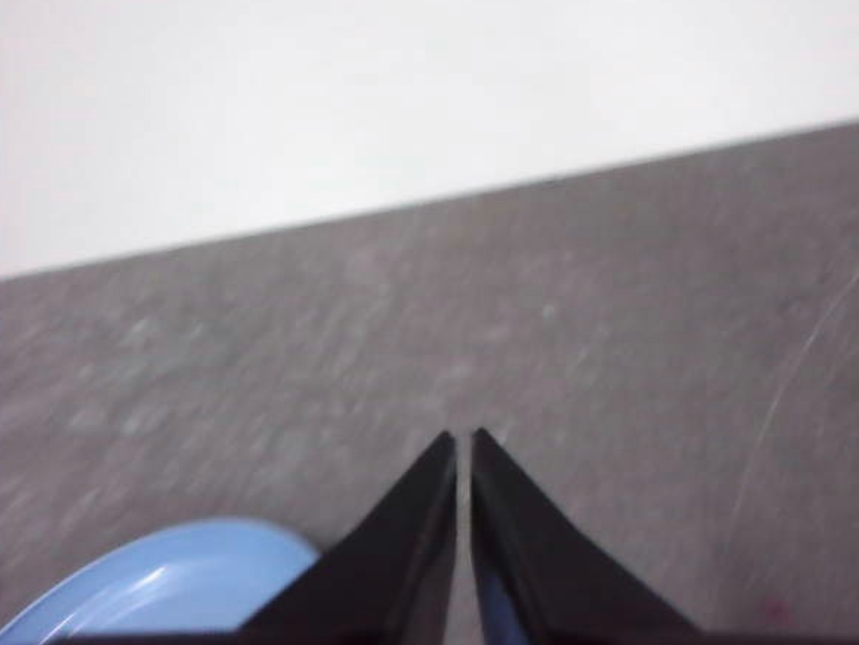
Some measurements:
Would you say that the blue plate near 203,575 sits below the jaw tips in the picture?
Yes.
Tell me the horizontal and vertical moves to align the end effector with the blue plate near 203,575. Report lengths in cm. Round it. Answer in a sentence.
For a straight-on approach to the blue plate near 203,575, shift the end effector 13 centimeters to the left and 19 centimeters down.
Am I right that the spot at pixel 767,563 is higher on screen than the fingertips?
No.
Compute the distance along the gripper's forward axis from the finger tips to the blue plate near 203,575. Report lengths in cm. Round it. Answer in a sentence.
The remaining forward travel before the fingers are even with the blue plate near 203,575 is 17 centimeters.
